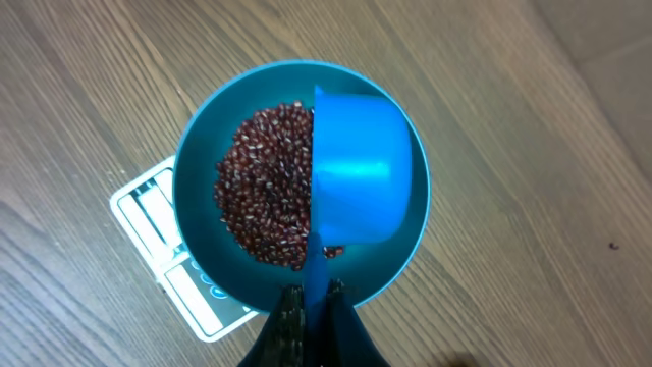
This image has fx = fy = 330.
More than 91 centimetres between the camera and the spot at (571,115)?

no

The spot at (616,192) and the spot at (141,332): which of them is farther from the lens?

the spot at (616,192)

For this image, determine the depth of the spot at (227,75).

about 31.1 centimetres

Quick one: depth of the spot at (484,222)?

about 34.0 centimetres

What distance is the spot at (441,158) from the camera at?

about 33.7 centimetres

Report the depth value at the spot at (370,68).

about 33.2 centimetres

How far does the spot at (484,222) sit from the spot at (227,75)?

about 29.5 centimetres

